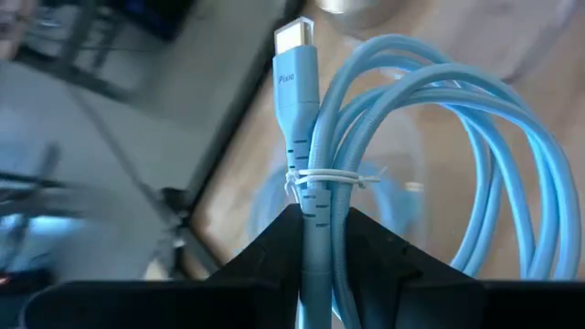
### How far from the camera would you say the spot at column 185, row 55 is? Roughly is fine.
2382 mm

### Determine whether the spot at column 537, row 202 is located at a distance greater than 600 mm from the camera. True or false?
False

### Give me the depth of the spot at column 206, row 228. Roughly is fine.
459 mm

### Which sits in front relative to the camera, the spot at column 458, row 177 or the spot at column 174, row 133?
The spot at column 458, row 177

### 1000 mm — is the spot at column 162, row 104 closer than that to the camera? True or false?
False

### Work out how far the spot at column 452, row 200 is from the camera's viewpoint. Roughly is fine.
283 mm

